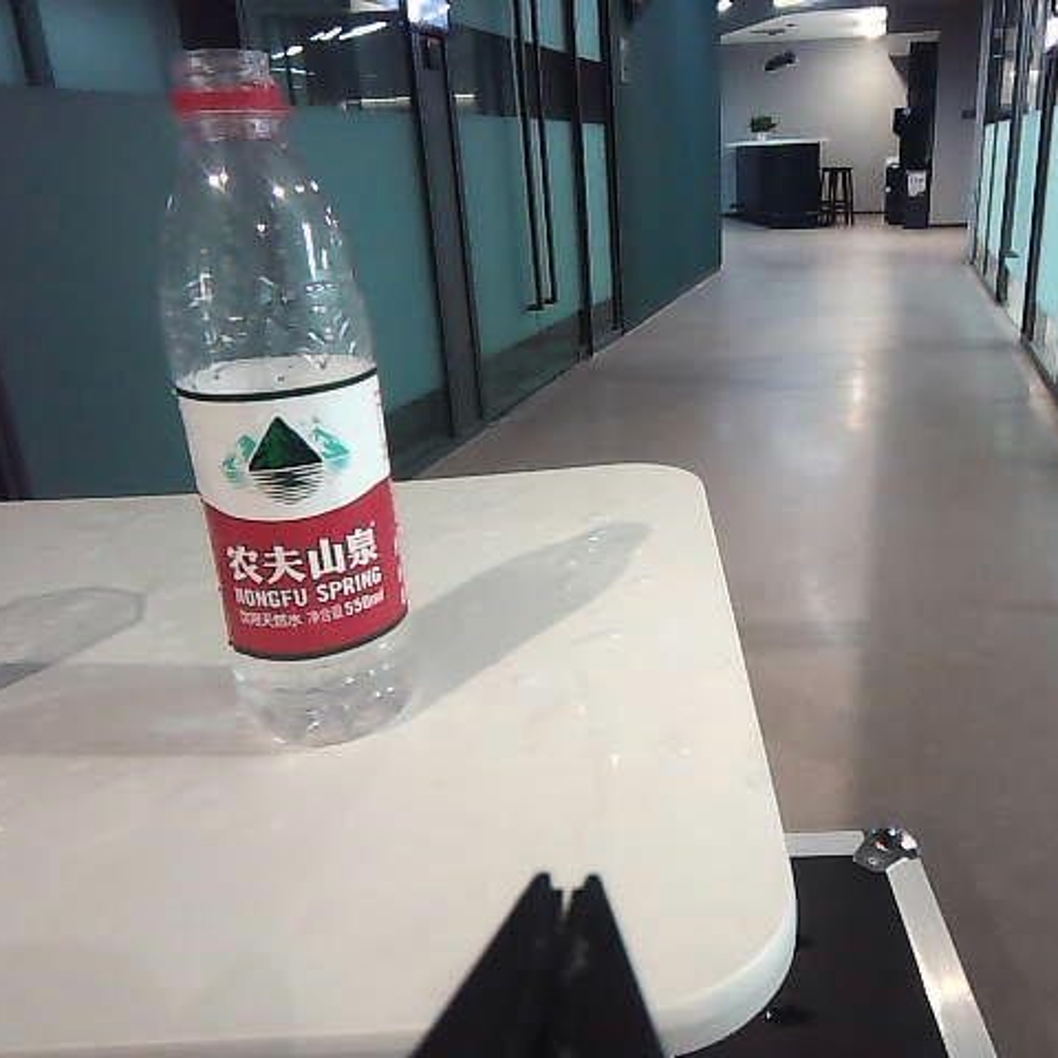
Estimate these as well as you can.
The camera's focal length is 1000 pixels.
(1) Depth to the bottle at pixel (258, 296), please. Measure in inches.
Solution: about 12.1 in
(2) longest dimension the bottle at pixel (258, 296)
Measure in inches.
Solution: about 8.9 in
